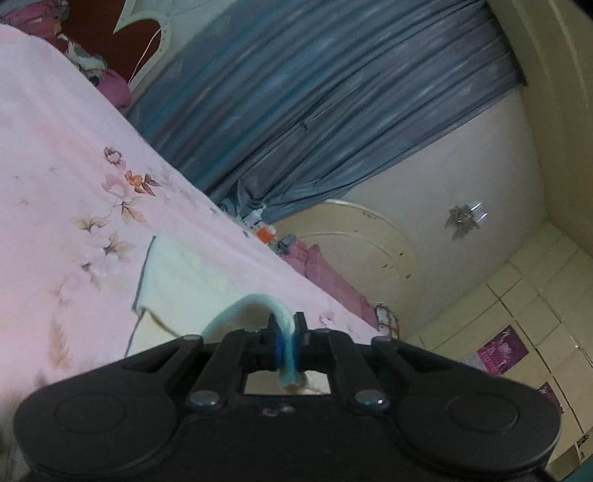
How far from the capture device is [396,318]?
8.003ft

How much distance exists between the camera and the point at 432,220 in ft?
6.566

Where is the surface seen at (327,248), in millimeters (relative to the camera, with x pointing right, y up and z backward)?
(216, -54, -1975)

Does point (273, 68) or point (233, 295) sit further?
point (273, 68)

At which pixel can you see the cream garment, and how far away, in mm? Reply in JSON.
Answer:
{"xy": [182, 274], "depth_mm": 380}

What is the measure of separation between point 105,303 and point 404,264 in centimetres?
220.6

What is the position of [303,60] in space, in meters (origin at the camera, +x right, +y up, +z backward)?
(0.044, 0.995, -1.315)

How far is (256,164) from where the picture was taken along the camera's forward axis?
157.2 centimetres

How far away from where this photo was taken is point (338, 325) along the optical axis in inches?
29.38

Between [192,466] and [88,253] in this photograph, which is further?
[88,253]

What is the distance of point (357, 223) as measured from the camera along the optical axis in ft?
6.284

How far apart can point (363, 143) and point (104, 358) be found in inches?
66.24

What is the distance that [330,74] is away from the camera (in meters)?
1.351

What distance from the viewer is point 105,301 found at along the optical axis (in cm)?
24.2

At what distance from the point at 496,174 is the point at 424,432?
2520 mm

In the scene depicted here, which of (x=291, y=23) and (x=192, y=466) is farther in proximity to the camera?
(x=291, y=23)

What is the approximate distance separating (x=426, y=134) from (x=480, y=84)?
2.101 ft

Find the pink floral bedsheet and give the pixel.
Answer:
[51, 146]

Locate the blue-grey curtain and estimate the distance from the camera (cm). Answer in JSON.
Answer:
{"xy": [314, 90], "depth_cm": 138.9}

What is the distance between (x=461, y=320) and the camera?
242.6 cm
